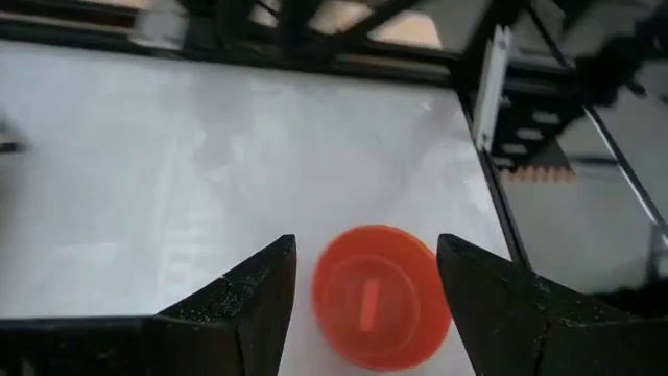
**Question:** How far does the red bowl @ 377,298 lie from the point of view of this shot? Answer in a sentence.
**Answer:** I'd say 31.8 cm.

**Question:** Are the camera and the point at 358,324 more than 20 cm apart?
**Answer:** Yes

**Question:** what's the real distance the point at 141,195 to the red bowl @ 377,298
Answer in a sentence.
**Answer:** I get 25.3 cm.

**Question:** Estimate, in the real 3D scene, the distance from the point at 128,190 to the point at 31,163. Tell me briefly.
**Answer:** roughly 9.7 cm

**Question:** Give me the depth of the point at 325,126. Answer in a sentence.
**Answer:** It's roughly 43.1 cm from the lens.

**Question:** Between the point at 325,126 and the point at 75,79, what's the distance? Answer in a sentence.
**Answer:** That's roughly 29.8 cm.

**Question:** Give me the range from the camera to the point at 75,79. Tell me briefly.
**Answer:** Approximately 39.2 cm.

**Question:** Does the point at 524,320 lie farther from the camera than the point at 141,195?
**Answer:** No

